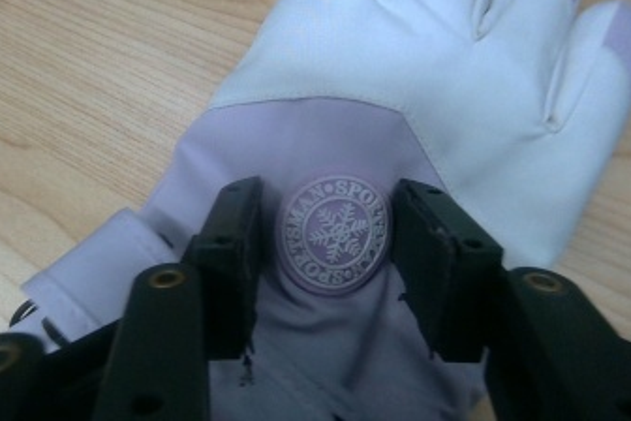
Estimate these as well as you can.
A gripper closing on the round snowflake badge needs an opening of about 25 mm.
The distance between the camera and the round snowflake badge comes out to 95 mm.
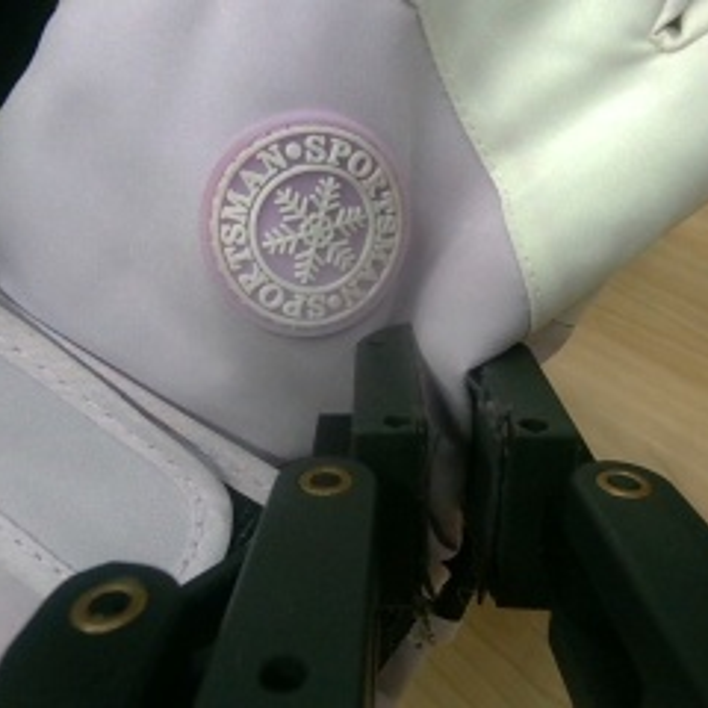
The distance between the camera and the round snowflake badge comes out to 90 mm.
